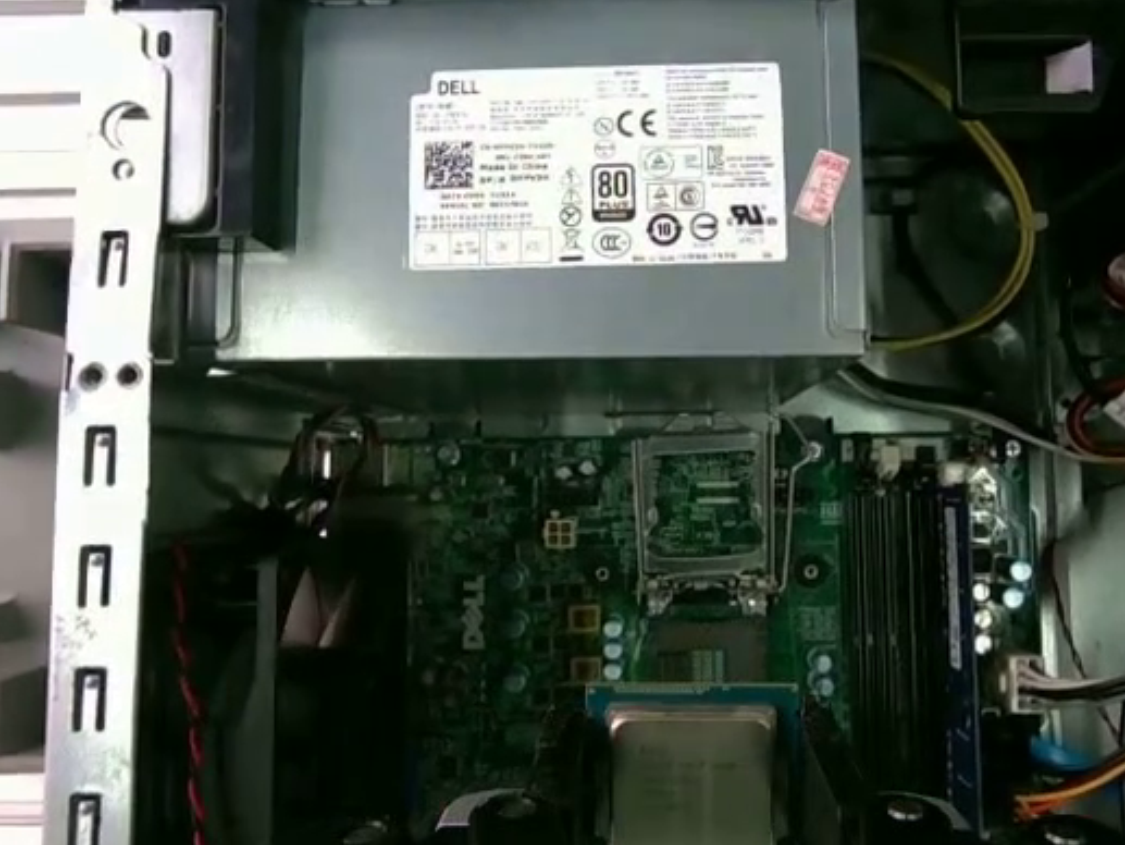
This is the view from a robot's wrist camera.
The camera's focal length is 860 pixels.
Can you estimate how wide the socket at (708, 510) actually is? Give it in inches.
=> Around 1.9 inches.
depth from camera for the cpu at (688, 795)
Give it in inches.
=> Around 5.7 inches.
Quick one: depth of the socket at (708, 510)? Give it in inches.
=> Around 12.3 inches.
